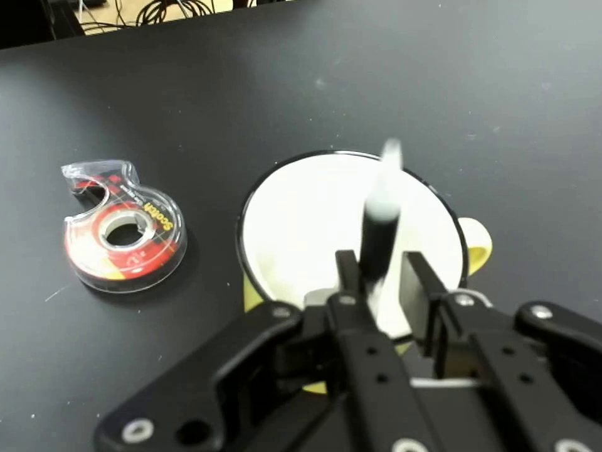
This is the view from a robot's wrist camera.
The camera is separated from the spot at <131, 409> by 86 millimetres.
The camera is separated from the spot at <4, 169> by 292 millimetres.
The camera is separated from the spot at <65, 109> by 328 millimetres.
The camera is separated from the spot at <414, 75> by 401 millimetres.
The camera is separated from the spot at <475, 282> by 285 millimetres.
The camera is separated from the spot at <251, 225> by 185 millimetres.
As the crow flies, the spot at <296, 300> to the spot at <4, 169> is 233 millimetres.
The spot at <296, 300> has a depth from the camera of 167 millimetres.
